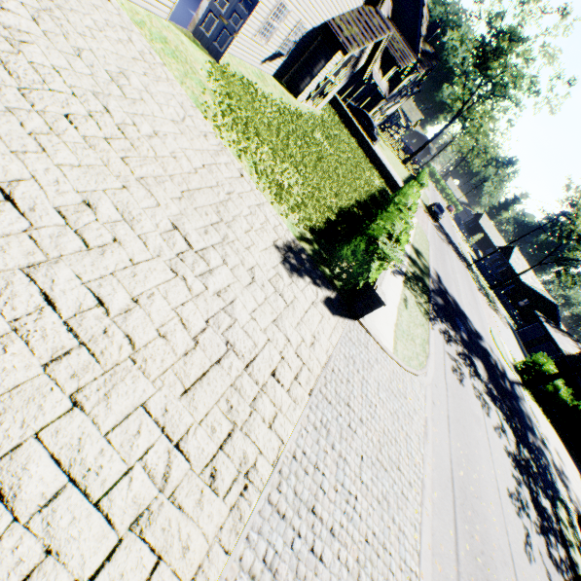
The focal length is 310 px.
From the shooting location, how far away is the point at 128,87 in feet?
20.5

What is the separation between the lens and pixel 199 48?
10157 millimetres

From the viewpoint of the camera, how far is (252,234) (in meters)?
6.76

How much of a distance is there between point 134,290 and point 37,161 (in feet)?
6.61

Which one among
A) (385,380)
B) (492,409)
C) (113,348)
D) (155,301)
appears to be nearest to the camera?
(113,348)

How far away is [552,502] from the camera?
12877mm

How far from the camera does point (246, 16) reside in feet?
31.9

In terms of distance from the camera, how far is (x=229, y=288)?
5344 mm

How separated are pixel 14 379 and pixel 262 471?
2853 millimetres

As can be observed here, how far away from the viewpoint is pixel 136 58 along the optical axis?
23.1 feet

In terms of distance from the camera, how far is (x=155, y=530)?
9.58 ft

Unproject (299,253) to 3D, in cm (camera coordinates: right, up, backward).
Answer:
(23, 93, -787)

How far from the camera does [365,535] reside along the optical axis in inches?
180

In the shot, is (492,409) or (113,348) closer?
(113,348)

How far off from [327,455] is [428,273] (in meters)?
15.9

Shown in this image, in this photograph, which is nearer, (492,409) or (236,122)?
(236,122)

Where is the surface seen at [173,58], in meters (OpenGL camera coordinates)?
(-3.09, 6.15, -8.39)

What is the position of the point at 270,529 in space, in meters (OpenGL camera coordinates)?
(-0.24, -2.84, -3.68)

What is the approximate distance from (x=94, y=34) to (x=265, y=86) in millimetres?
8676

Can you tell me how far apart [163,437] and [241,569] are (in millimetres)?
1590

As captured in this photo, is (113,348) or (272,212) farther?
(272,212)

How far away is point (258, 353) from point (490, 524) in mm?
7973

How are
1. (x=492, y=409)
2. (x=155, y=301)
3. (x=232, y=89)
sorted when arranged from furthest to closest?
(x=492, y=409), (x=232, y=89), (x=155, y=301)
